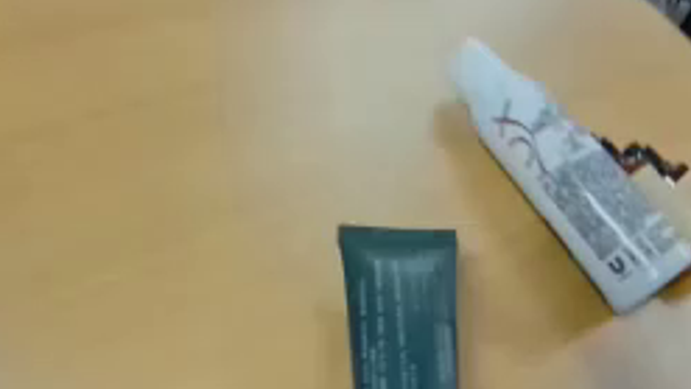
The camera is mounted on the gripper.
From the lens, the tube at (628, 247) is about 15.9cm away.
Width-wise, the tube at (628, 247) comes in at 4.0cm.
